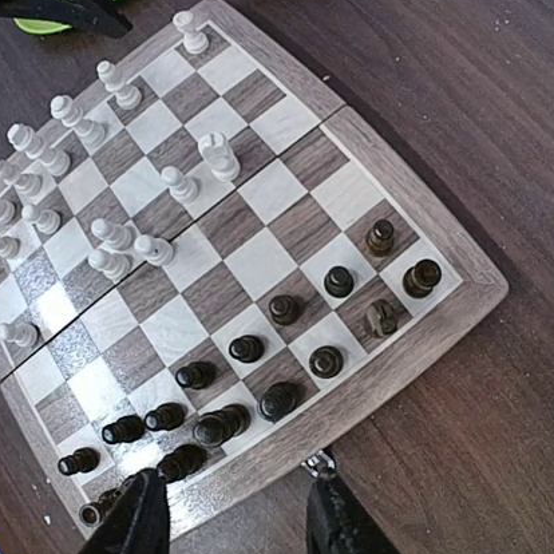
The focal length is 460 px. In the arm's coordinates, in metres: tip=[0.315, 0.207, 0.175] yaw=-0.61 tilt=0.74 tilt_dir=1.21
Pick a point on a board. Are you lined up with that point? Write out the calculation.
Board: pixel (258, 236)
Spot straight below the gripper: (295, 425)
Offset right in the image ≈ -0.016 m
Offset up in the image ≈ 0.103 m
Image right, in the arm's axes = (cos(yaw), sin(yaw)) = (cos(-0.61), sin(-0.61)) = (0.820, -0.573)
Image up, in the arm's axes = (-sin(yaw), cos(yaw)) = (0.573, 0.820)
Move = offset right * image right + offset up * image up = -0.016 * (0.820, -0.573) + 0.103 * (0.573, 0.820) = (0.046, 0.094) m
New position = tip + move = (0.315, 0.207) + (0.046, 0.094) = (0.361, 0.301) m
Length of the move = sqrt(0.046^2 + 0.094^2) = 0.105 m
Lined up (within 0.02 m)? 0.105 >= 0.02, so no
